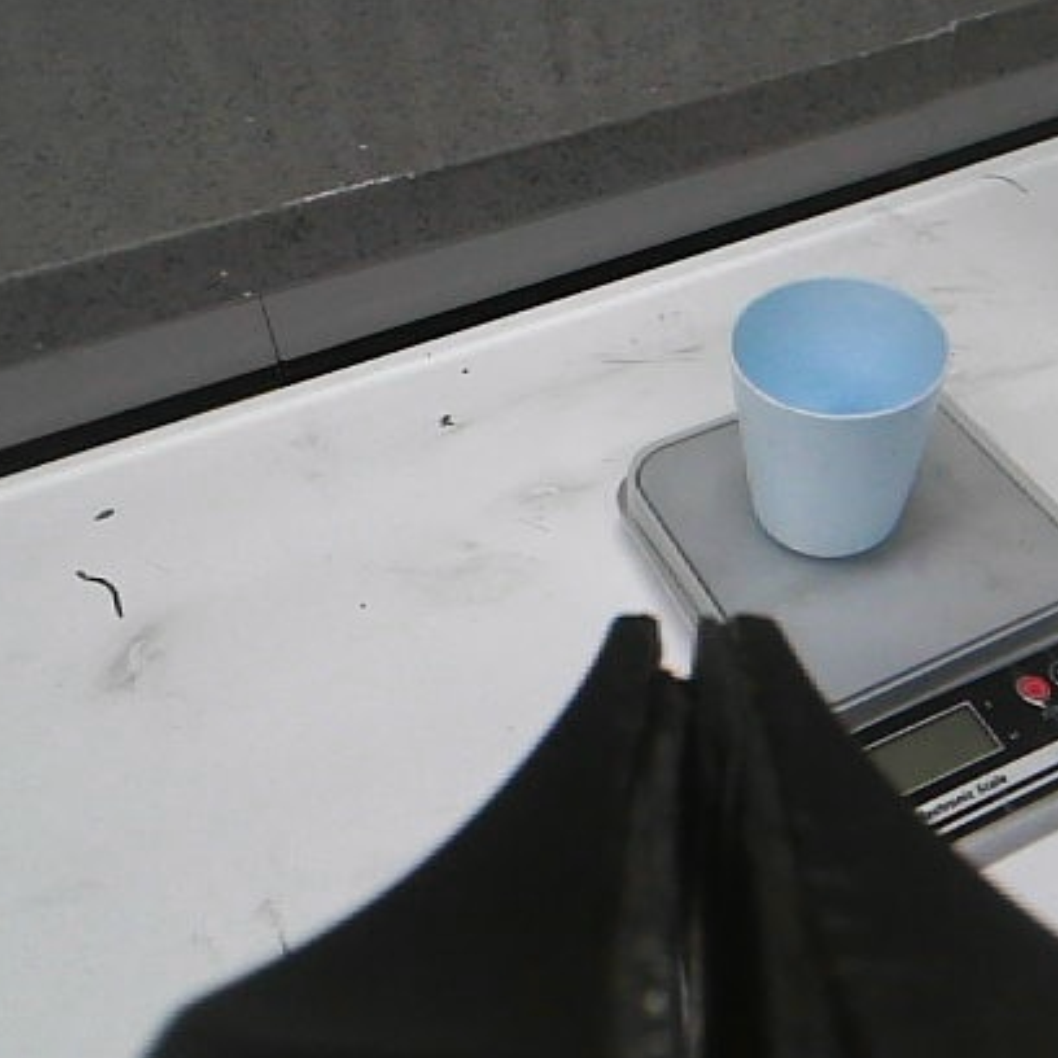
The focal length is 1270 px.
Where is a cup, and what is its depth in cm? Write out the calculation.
Position in the image: (841, 359)
Endpoints: (840, 278), (840, 556)
Size in the image = 556 - 278 = 278 px
True size ≈ 9.9 cm
Distance from the camera = focal length * true size / size in the image = 1270 * 9.9 / 278 = 45.2 cm
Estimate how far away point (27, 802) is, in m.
0.439
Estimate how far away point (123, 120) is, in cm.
57.5
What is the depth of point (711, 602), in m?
0.453
